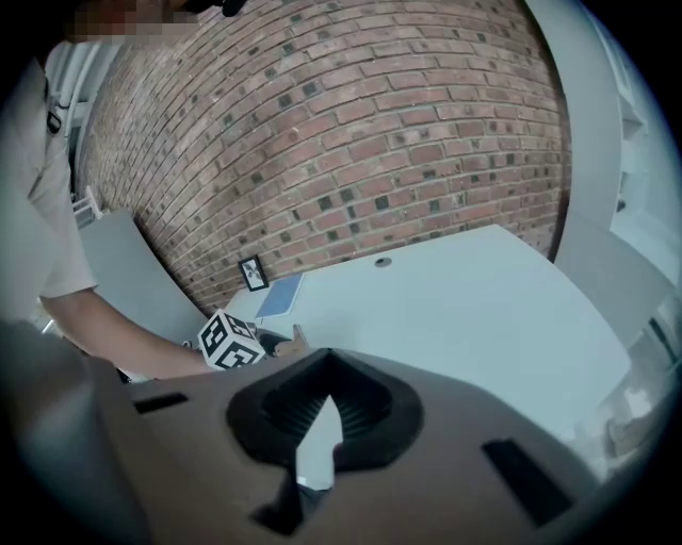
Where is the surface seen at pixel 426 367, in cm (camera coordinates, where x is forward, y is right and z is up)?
(23.4, 15.9, -16.7)

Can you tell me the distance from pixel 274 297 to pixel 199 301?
0.753 metres

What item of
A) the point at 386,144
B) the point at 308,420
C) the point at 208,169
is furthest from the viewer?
the point at 208,169

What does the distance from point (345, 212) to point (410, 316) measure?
0.381m

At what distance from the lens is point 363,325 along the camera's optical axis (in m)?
0.361

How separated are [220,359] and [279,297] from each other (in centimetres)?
39.4

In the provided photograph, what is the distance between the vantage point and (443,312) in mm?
303

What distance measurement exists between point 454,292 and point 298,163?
22.15 inches

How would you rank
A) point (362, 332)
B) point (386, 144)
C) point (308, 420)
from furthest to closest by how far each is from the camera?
point (386, 144) > point (362, 332) > point (308, 420)

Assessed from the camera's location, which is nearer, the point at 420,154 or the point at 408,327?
the point at 408,327

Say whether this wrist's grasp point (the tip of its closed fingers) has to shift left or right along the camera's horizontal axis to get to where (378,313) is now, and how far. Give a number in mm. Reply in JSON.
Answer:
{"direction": "right", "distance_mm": 112}

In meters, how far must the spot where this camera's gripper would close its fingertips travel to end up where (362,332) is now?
0.262

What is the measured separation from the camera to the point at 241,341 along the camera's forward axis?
0.195m

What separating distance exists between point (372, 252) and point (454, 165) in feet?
1.375

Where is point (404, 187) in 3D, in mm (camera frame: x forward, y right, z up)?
(461, 222, 270)

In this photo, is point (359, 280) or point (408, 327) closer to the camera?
point (408, 327)

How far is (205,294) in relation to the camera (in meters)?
0.837

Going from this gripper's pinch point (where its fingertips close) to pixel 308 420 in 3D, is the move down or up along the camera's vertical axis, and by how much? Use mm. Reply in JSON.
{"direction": "down", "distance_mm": 39}

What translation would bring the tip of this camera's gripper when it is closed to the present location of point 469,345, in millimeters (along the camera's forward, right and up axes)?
(121, 250, -80)

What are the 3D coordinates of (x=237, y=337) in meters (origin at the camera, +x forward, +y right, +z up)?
(0.190, -0.132, -0.090)

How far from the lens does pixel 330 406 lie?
23.9 centimetres

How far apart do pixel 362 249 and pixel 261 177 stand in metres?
0.441

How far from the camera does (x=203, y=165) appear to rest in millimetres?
433

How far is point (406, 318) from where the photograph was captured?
1.084ft

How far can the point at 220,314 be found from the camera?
0.213 meters

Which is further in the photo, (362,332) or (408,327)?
(362,332)

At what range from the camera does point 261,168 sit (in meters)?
0.452
